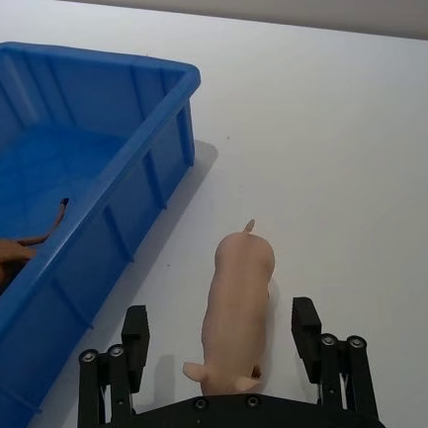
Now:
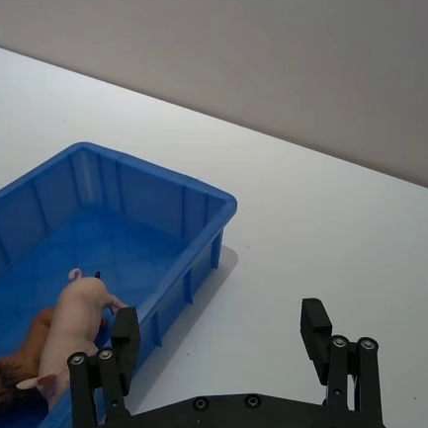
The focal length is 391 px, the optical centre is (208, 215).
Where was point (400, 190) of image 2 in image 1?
[403, 49]
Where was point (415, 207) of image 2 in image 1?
[423, 63]
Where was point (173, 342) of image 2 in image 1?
[149, 254]
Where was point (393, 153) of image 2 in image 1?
[389, 7]
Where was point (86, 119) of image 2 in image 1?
[24, 40]
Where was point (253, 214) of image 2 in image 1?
[230, 102]
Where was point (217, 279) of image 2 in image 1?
[195, 178]
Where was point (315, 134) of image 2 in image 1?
[293, 6]
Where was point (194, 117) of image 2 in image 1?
[149, 16]
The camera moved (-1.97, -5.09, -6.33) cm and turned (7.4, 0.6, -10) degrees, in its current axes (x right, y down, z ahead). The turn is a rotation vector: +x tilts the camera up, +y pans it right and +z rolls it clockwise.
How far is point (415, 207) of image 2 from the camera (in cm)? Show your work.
Same point in image 1: (423, 63)
Lens distortion: small
Corrected for the turn = (423, 63) rotated by (-7.4, -0.6, 10) degrees = (428, 156)
Parallax in y = 156 - 207 = -51 px
Pixels from centre = 156 - 215 = -59 px
Depth = (focal length * move down - pixels from centre * move ahead) / parallax = (391 * (-5.09) - (-59) * (-6.33)) / (-51) = (-1990.19 - 373.47) / (-51) = -2363.66 / (-51) = 46.3 cm
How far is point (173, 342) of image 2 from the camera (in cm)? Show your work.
Same point in image 1: (149, 254)
Lens distortion: small
Corrected for the turn = (149, 254) rotated by (-7.4, -0.6, 10) degrees = (133, 294)
Parallax in y = 294 - 342 = -48 px
Pixels from centre = 294 - 215 = 79 px
Depth = (focal length * move down - pixels from centre * move ahead) / parallax = (391 * (-5.09) - 79 * (-6.33)) / (-48) = (-1990.19 - (-500.07)) / (-48) = -1490.12 / (-48) = 31.0 cm
